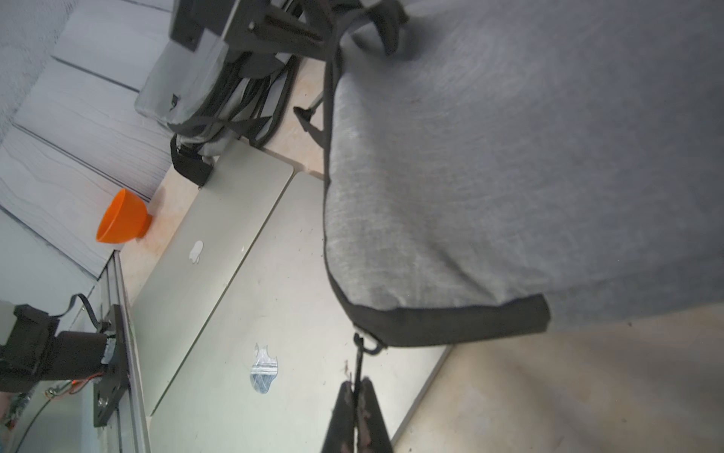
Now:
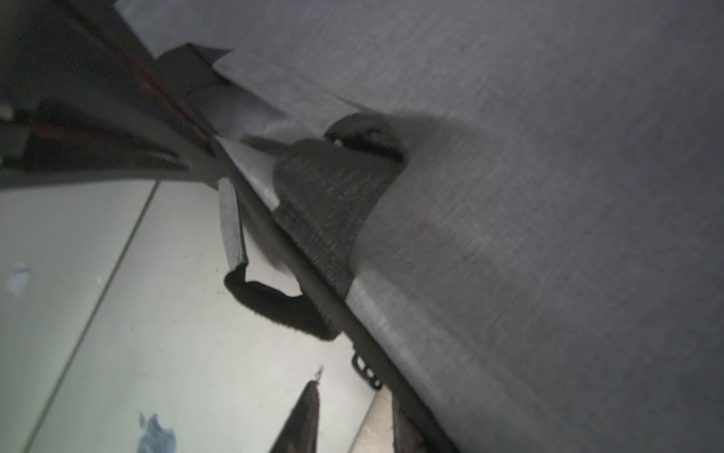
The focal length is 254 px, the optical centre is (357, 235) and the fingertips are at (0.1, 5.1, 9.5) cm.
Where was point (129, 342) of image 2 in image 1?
[255, 291]
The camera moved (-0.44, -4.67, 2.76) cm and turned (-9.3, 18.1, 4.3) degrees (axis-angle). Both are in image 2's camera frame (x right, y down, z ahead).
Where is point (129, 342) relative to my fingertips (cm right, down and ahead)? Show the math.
In image 1: (255, 291)
Lens distortion: small
Corrected for the turn = (255, 291) rotated by (9.3, -18.1, -4.3) degrees = (153, 268)
Disparity in y = 268 − 342 = -74 px
Pixels from centre = 268 − 235 = 33 px
Depth = (focal length × move down − pixels from centre × move ahead) ÷ disparity = (254 × (-4.67) − 33 × 2.76) ÷ (-74) = (-1186.18 − 91.08) ÷ (-74) = -1277.26 ÷ (-74) = 17.3 cm
Right of the camera ≈ -15.7 cm
Down from the camera ≈ 6.8 cm
Offset = (right, down, depth) − fingertips = (-15.7, 6.8, 17.3) − (0.1, 5.1, 9.5) = (-15.8, 1.7, 7.8) cm
If I closed now, would that point be between the fingertips? no
